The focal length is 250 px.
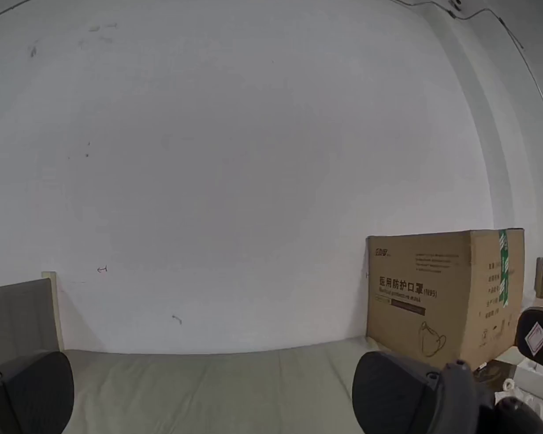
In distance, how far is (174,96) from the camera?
1.078 meters

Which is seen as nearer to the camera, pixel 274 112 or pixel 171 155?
pixel 171 155

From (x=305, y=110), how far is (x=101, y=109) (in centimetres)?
103.2

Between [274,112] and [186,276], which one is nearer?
[186,276]

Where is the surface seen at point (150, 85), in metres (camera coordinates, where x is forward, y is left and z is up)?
(1.056, 0.568, 0.683)

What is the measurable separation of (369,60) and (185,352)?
6.547 ft

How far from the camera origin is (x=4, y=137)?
80.6 cm

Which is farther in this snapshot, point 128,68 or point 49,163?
point 128,68

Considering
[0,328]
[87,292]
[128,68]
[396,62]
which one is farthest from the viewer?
[396,62]

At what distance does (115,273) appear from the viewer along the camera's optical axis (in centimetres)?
91.4

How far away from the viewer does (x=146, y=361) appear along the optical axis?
0.810 m

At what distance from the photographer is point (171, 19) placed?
1.137 m

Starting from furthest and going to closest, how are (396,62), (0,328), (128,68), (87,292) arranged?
(396,62) → (128,68) → (87,292) → (0,328)

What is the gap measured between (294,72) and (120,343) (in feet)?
5.332

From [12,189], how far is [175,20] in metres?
1.357

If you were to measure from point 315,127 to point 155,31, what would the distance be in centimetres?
107.4

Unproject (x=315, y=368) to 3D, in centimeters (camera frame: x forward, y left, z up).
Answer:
(83.6, -19.3, -56.1)

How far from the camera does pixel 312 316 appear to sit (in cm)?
111.1

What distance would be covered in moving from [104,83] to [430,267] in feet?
5.576

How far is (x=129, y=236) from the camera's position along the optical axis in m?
0.952

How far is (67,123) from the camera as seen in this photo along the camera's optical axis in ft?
3.032

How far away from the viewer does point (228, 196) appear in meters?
1.081

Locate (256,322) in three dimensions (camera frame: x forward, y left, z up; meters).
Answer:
(1.043, 0.052, -0.462)
